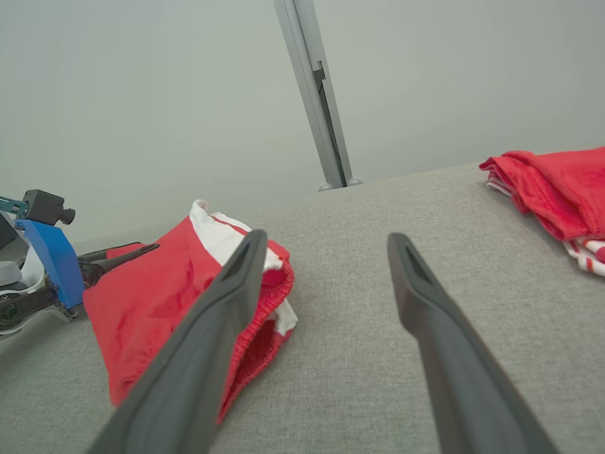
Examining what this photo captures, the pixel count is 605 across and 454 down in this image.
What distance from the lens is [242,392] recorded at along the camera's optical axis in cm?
19.6

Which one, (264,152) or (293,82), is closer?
(293,82)

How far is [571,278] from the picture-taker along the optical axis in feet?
0.613

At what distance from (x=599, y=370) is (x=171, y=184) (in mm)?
843

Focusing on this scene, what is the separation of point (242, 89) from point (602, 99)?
711 millimetres

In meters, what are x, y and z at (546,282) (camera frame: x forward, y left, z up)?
(0.191, -0.164, -0.037)

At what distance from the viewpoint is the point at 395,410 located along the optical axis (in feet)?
0.524

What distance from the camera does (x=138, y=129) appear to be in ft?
2.416

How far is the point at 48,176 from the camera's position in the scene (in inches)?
34.06

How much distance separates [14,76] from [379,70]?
81.2cm

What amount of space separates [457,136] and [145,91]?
671mm

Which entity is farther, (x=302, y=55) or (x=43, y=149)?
(x=43, y=149)

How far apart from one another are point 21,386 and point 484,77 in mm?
765

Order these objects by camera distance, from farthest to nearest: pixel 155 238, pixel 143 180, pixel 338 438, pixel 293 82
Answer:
pixel 143 180
pixel 293 82
pixel 155 238
pixel 338 438

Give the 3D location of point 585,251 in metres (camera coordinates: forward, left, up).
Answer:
(0.194, -0.198, -0.017)

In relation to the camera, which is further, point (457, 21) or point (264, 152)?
point (264, 152)

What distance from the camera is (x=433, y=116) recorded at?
1.975 ft

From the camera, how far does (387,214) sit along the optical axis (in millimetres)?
316

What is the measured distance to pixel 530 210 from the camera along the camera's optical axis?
0.805 feet

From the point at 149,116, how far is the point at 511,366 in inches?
31.05

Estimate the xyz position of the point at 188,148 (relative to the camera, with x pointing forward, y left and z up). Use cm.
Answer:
(74.1, 26.4, 18.4)

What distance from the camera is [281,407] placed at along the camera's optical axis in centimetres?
18.1

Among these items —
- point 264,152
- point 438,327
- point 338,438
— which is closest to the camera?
point 438,327
